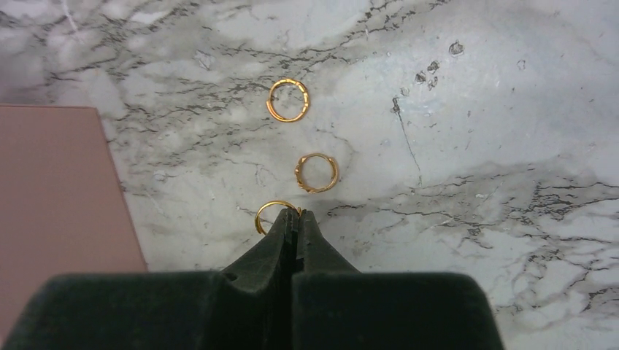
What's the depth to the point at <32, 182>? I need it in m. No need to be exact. 0.14 metres
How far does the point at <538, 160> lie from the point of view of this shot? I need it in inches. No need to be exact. 6 inches
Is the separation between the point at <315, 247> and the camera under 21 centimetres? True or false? true
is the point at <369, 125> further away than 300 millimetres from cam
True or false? false
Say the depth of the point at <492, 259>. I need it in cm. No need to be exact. 15 centimetres
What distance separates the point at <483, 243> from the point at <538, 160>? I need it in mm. 46 millimetres
